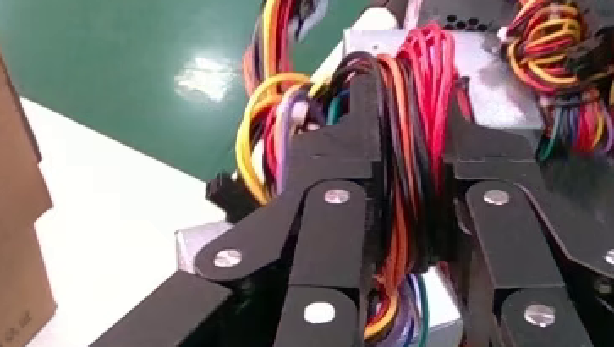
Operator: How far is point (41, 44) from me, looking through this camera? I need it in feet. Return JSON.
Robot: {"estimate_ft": 5.1}
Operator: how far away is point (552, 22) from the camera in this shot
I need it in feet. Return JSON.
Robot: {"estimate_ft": 1.0}
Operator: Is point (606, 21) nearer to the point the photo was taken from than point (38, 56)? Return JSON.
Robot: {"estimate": true}
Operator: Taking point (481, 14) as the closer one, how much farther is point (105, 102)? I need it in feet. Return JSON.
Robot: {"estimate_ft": 3.7}
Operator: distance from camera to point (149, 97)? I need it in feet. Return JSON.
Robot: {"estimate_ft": 4.9}
